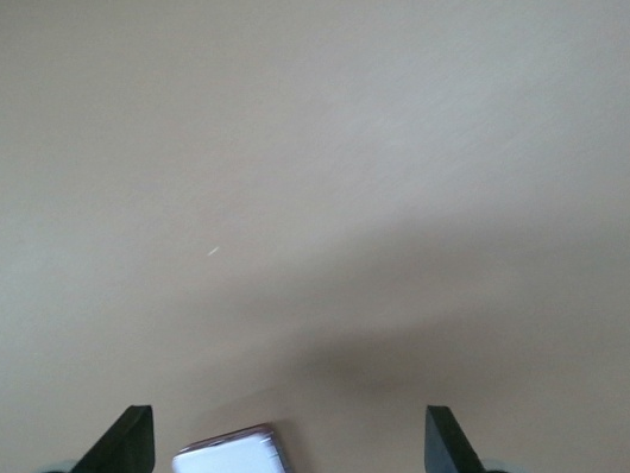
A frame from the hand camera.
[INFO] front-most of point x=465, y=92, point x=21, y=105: point x=465, y=92
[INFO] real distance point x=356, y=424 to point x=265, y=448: 6.2 cm
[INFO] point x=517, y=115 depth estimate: 27.1 cm
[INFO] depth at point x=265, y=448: 30.2 cm
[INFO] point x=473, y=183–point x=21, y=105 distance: 31.4 cm
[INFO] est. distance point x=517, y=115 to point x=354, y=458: 24.3 cm
